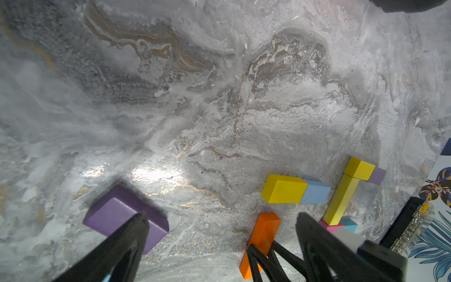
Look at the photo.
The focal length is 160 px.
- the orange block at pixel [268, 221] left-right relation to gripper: right
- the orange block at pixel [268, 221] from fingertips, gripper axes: right 6.1 cm / down 10.1 cm / forward 7.3 cm
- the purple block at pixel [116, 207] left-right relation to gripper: left
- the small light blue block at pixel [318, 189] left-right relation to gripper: right
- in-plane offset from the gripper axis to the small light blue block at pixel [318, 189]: right 13.9 cm / down 8.1 cm
